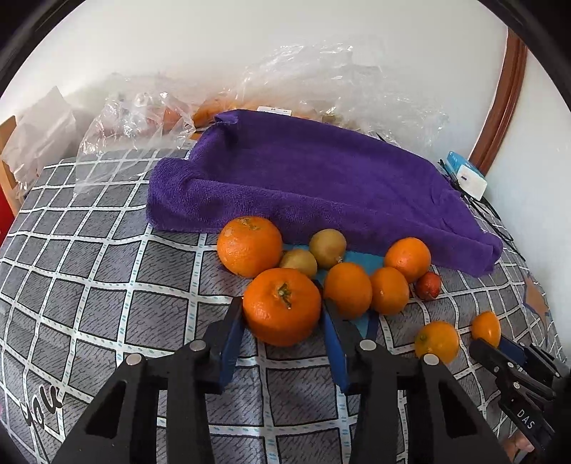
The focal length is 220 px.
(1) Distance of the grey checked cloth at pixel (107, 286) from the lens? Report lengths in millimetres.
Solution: about 111 mm
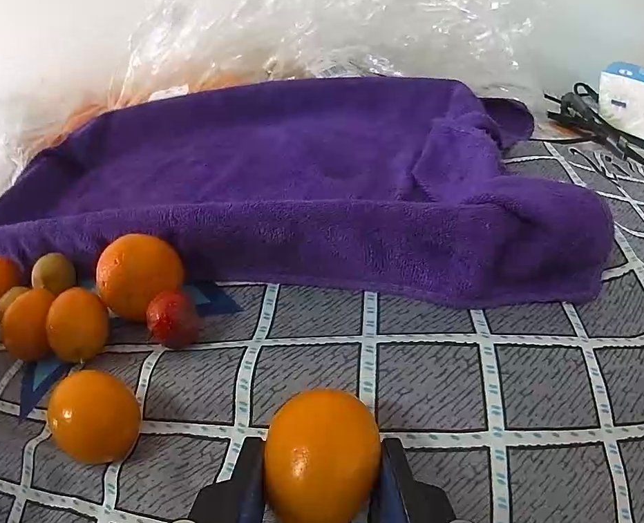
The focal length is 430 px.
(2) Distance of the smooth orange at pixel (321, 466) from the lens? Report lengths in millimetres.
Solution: about 90 mm
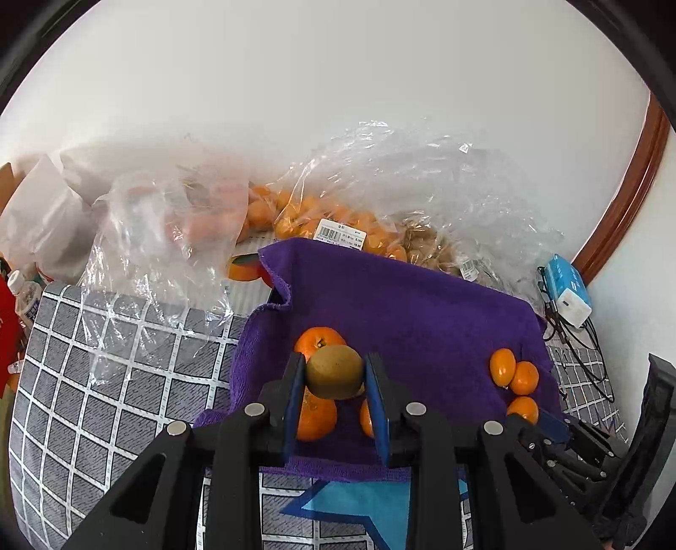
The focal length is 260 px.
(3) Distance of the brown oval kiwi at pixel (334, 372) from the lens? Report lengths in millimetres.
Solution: about 105 mm
